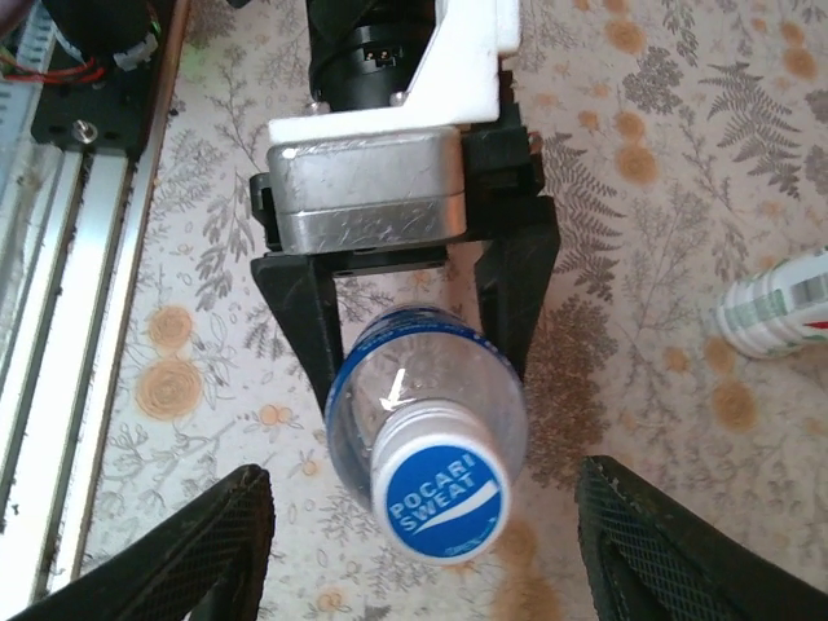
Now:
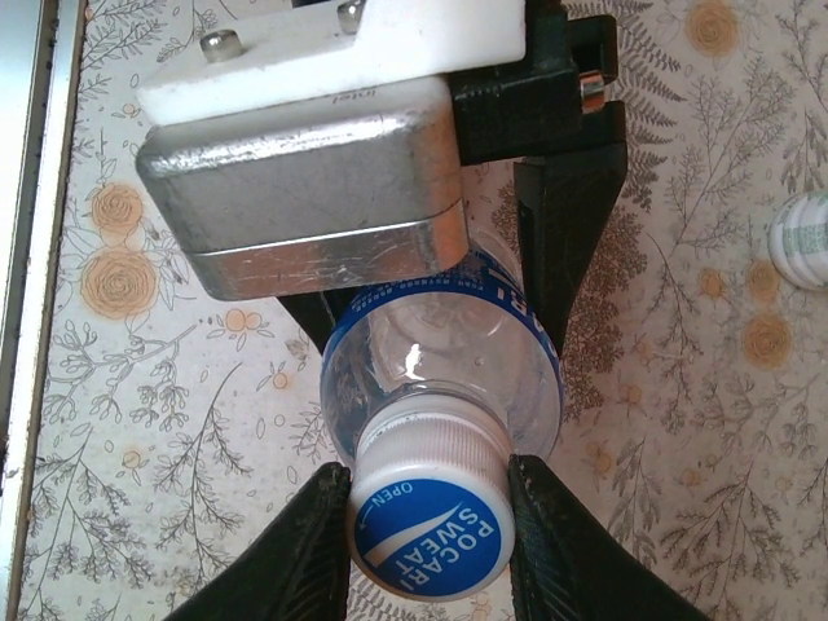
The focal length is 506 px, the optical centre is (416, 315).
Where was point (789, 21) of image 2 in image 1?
[693, 156]
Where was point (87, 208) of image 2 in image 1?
[145, 327]
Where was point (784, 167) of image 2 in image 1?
[715, 262]
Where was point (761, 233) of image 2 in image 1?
[708, 315]
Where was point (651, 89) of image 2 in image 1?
[597, 210]
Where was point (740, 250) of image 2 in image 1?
[694, 330]
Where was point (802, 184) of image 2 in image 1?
[733, 274]
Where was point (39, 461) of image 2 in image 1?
[87, 557]
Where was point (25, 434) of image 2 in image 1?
[77, 532]
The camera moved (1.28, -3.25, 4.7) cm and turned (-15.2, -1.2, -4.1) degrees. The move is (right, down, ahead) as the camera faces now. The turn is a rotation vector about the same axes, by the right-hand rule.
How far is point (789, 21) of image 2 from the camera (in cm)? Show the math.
Match in image 1: (693, 156)
Lens distortion: small
Corrected for the turn = (693, 156) rotated by (15.2, 1.2, 4.1) degrees = (761, 13)
Shift in x = 761 - 789 = -28 px
Pixels from centre = 761 - 416 = 345 px
Depth = (focal length · move right - pixels from centre · move ahead) / shift = (506 · 1.28 - 345 · 4.7) / (-28) = (647.68 - 1621.5) / (-28) = -973.82 / (-28) = 34.8 cm
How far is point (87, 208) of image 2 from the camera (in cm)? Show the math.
Match in image 1: (145, 327)
Lens distortion: small
Corrected for the turn = (145, 327) rotated by (15.2, 1.2, 4.1) degrees = (154, 171)
Shift in x = 154 - 87 = 67 px
Pixels from centre = 154 - 416 = -262 px
Depth = (focal length · move right - pixels from centre · move ahead) / shift = (506 · 1.28 - (-262) · 4.7) / 67 = (647.68 - (-1231.4)) / 67 = 1879.08 / 67 = 28.0 cm
